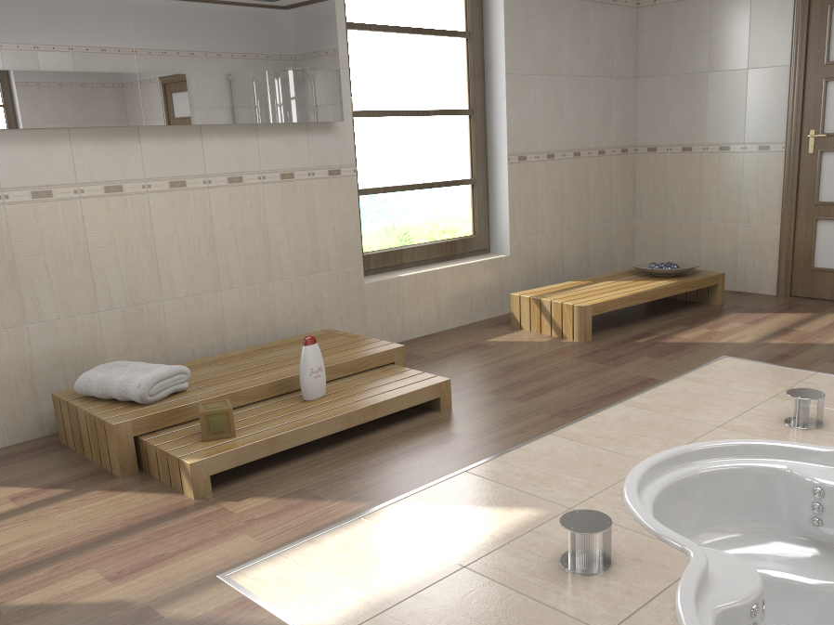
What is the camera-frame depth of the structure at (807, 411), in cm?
340.3
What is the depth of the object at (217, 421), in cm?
313.8
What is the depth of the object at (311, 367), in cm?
351.6
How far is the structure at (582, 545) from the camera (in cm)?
237.9
